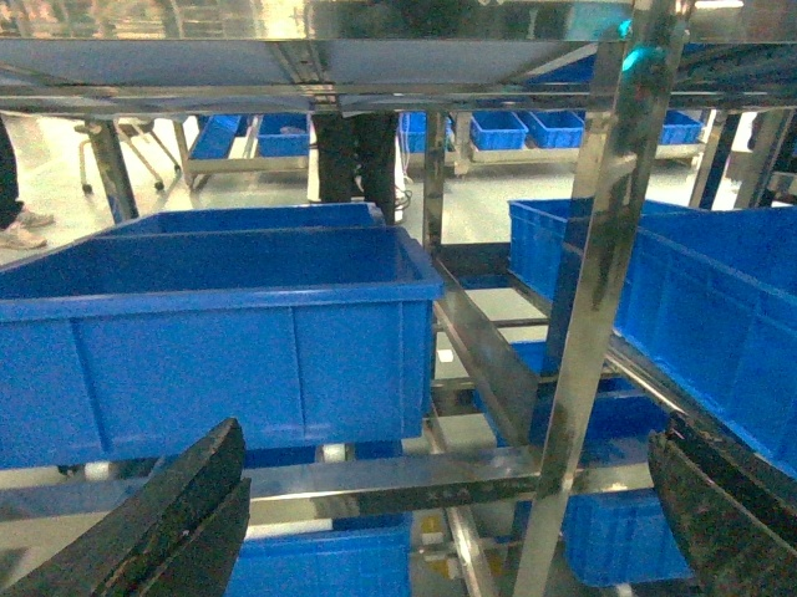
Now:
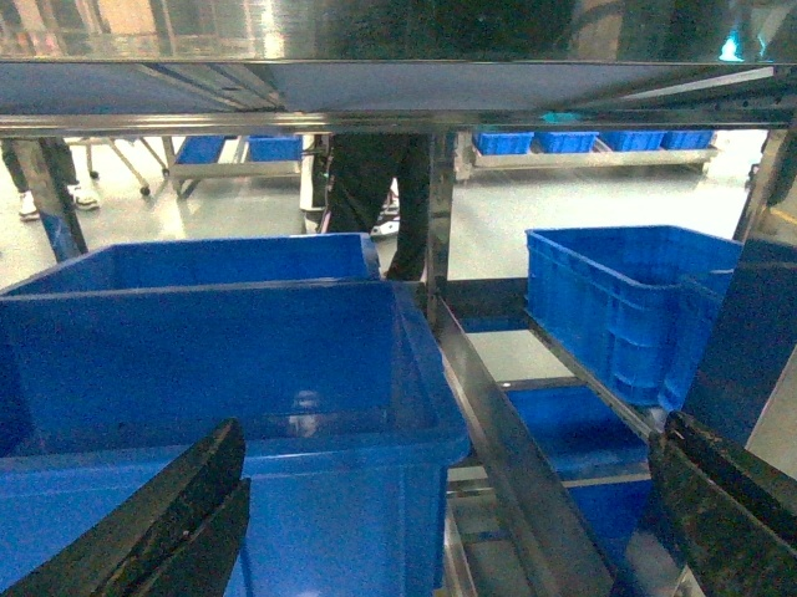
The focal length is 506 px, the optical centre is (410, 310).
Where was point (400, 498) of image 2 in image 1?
[397, 331]
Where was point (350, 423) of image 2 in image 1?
hidden
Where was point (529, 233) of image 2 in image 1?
[511, 203]
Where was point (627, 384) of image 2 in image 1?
hidden
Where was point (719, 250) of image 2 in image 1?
[670, 213]
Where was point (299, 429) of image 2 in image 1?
hidden
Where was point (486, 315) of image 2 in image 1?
[474, 274]
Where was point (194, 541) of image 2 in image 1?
on the gripper
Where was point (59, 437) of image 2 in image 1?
hidden
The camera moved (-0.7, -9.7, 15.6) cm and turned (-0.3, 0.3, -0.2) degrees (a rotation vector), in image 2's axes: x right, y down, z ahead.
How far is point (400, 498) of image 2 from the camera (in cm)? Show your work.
Same point in image 1: (397, 331)
Lens distortion: small
Corrected for the turn = (397, 331) rotated by (0.3, -0.3, 0.2) degrees = (394, 328)
Parallax in y = 328 - 498 = -170 px
Pixels from centre = 328 - 310 = 18 px
Depth = (focal length · move down - pixels from centre · move ahead) / parallax = (506 · (-9.7) - 18 · 15.6) / (-170) = (-4908.2 - 280.8) / (-170) = -5189 / (-170) = 30.5 cm
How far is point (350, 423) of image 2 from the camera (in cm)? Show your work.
Same point in image 1: hidden, so can't triangulate
Depth by eye ≈ 61.5 cm
